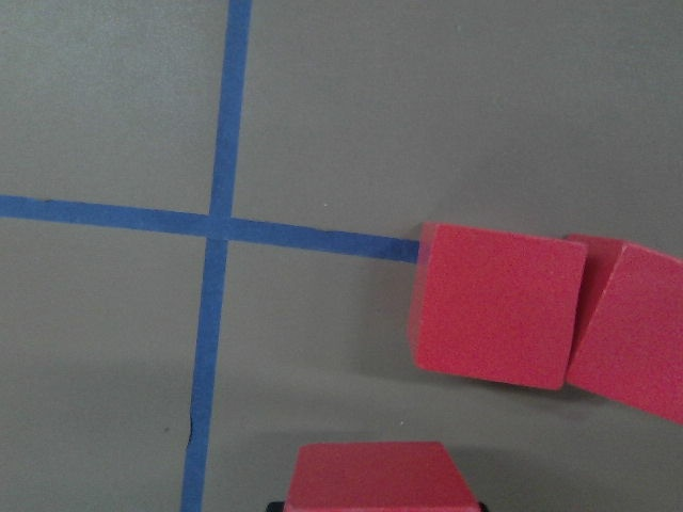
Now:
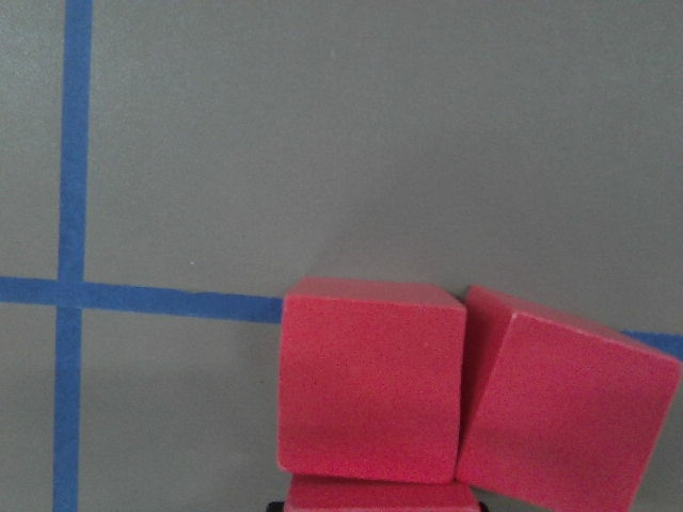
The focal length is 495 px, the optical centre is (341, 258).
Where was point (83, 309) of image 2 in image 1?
[230, 241]
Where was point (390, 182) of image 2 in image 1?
[502, 143]
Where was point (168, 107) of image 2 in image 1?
[313, 70]
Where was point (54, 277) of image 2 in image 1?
[206, 213]
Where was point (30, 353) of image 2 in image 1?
[182, 277]
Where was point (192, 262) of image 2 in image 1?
[326, 206]
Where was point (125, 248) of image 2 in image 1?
[269, 190]
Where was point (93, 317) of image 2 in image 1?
[238, 248]
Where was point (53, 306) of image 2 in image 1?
[204, 237]
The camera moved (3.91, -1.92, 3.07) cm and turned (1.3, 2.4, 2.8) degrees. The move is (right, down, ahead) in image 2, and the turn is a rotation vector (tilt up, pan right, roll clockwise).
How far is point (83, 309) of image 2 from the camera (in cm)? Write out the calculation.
Same point in image 1: (230, 241)
Lens distortion: small
Without the rotation = (230, 241) rotated by (-1.3, -2.4, -2.8) degrees = (208, 258)
Disparity in x = 208 − 83 = 125 px
Pixels from centre = 208 − 341 = -133 px
Depth = (focal length × move right − pixels from centre × move ahead) ÷ disparity = (495 × 3.91 − (-133) × 3.07) ÷ 125 = (1935.45 − (-408.31)) ÷ 125 = 2343.76 ÷ 125 = 18.8 cm
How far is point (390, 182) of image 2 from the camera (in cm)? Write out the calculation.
Same point in image 1: (502, 143)
Lens distortion: small
Without the rotation = (502, 143) rotated by (-1.3, -2.4, -2.8) degrees = (473, 149)
Disparity in x = 473 − 390 = 83 px
Pixels from centre = 473 − 341 = 132 px
Depth = (focal length × move right − pixels from centre × move ahead) ÷ disparity = (495 × 3.91 − 132 × 3.07) ÷ 83 = (1935.45 − 405.24) ÷ 83 = 1530.21 ÷ 83 = 18.4 cm
